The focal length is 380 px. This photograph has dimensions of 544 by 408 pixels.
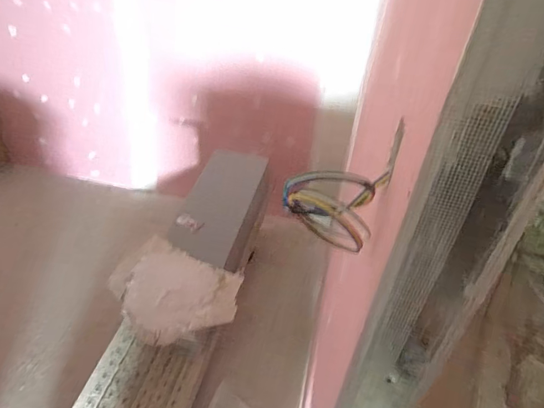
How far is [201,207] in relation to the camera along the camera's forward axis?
179.1cm

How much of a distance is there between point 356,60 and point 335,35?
7.07 inches

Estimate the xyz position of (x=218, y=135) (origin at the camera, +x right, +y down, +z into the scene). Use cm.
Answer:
(-34.6, -43.7, 242.8)

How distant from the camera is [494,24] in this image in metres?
0.265

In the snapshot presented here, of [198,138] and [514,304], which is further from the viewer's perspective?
[198,138]

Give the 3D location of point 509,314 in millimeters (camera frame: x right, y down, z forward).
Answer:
(1236, 578, 2076)

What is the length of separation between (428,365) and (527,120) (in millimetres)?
306

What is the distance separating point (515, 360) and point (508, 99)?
2141mm

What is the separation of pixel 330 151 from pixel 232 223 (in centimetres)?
96.7

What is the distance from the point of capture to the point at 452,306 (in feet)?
1.333

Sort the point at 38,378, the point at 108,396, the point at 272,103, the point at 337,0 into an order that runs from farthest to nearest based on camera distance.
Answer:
the point at 272,103 > the point at 337,0 > the point at 38,378 > the point at 108,396

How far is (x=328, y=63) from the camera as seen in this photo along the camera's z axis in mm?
2180

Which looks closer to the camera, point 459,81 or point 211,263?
point 459,81

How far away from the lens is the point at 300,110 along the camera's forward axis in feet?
7.671

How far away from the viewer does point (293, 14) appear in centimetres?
213.0

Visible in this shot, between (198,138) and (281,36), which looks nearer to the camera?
(281,36)

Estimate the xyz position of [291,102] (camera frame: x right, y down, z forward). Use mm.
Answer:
(116, -610, 2307)

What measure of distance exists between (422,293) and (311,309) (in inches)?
67.13

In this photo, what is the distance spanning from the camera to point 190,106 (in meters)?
2.353

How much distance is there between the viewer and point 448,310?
1.348ft

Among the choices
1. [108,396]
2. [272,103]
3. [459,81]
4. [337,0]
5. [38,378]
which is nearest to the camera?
[459,81]

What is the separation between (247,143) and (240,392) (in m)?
1.410

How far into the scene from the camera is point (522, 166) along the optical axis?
315mm
